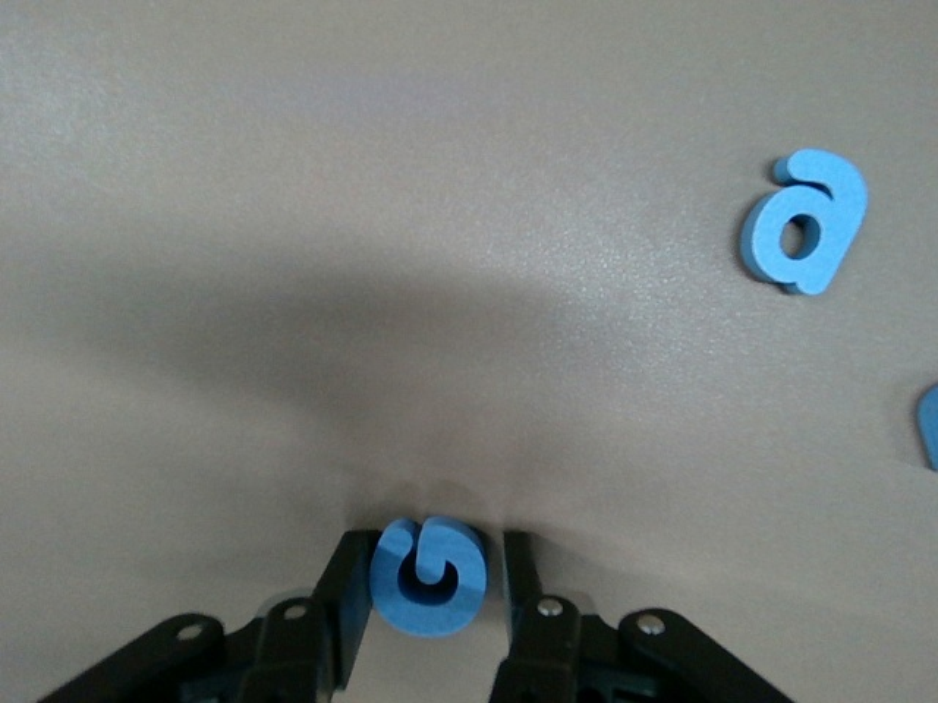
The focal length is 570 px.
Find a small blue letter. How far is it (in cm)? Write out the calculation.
Position in the image: (822, 198)
Edge pixels: (772, 281), (838, 157)
Span in pixels = √((838 − 772)² + (281 − 157)²) = 140 px
Physical span ≈ 3.4 cm
Depth = focal length × physical span ÷ span in pixels = 570 × 3.4 ÷ 140 = 13.8 cm
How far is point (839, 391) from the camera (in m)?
0.149
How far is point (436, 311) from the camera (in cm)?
14.8
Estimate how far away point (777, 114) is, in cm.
14.3
